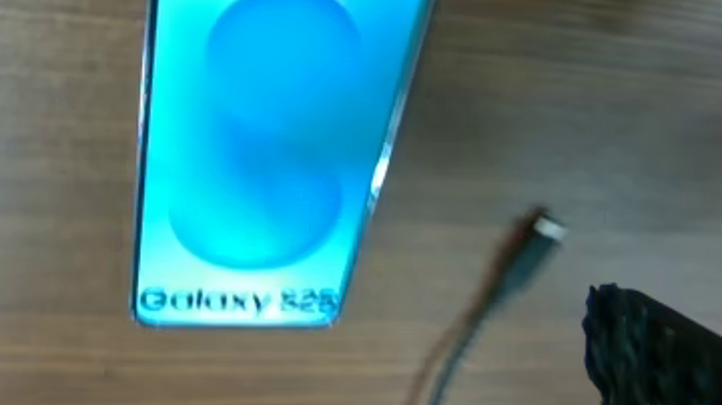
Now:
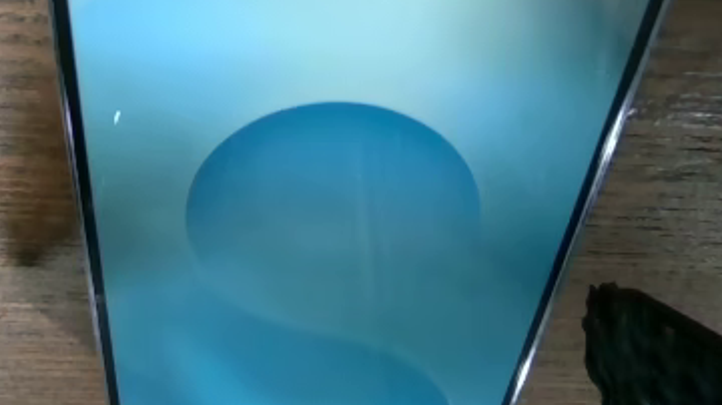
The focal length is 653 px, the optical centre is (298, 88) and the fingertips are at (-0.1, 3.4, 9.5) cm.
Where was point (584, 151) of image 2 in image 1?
[410, 12]
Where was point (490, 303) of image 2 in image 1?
[358, 105]
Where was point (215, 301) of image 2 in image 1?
[214, 110]
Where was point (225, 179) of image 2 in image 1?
[230, 26]
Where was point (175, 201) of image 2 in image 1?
[201, 40]
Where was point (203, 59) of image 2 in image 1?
out of view
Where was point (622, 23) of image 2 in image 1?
out of view
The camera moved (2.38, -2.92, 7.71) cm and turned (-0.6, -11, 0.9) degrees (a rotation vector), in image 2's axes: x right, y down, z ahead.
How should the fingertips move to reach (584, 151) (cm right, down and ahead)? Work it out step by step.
Same point in image 1: (410, 12)
Lens distortion: small
Without the rotation = (410, 12) rotated by (0.6, 11, -0.9) degrees = (544, -2)
Disparity in y = -2 - 151 = -153 px
Pixels from centre = -2 - 88 = -90 px
Depth = (focal length × move down - pixels from centre × move ahead) / disparity = (653 × (-2.92) - (-90) × 7.71) / (-153) = (-1906.76 - (-693.9)) / (-153) = -1212.86 / (-153) = 7.9 cm
Right of the camera = (x - centre x) × depth / focal length = (584 - 298) × 7.9 / 653 = 3.5 cm
Down from the camera = (y - centre y) × depth / focal length = (151 - 88) × 7.9 / 653 = 0.8 cm
From the fingertips = (right, down, depth) - fingertips = (3.5, 0.8, 7.9) - (-0.1, 3.4, 9.5) = (3.6, -2.6, -1.6) cm
Is that point where the fingertips would close? no
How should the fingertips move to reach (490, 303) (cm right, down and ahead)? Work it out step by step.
Same point in image 1: (358, 105)
Lens distortion: small
Without the rotation = (358, 105) rotated by (0.6, 11, -0.9) degrees = (489, 97)
Disparity in y = 97 - 303 = -206 px
Pixels from centre = 97 - 88 = 9 px
Depth = (focal length × move down - pixels from centre × move ahead) / disparity = (653 × (-2.92) - 9 × 7.71) / (-206) = (-1906.76 - 69.39) / (-206) = -1976.15 / (-206) = 9.6 cm
Right of the camera = (x - centre x) × depth / focal length = (490 - 298) × 9.6 / 653 = 2.8 cm
Down from the camera = (y - centre y) × depth / focal length = (303 - 88) × 9.6 / 653 = 3.2 cm
From the fingertips = (right, down, depth) - fingertips = (2.8, 3.2, 9.6) - (-0.1, 3.4, 9.5) = (2.9, -0.2, 0.1) cm
Is that point where the fingertips would close? maybe
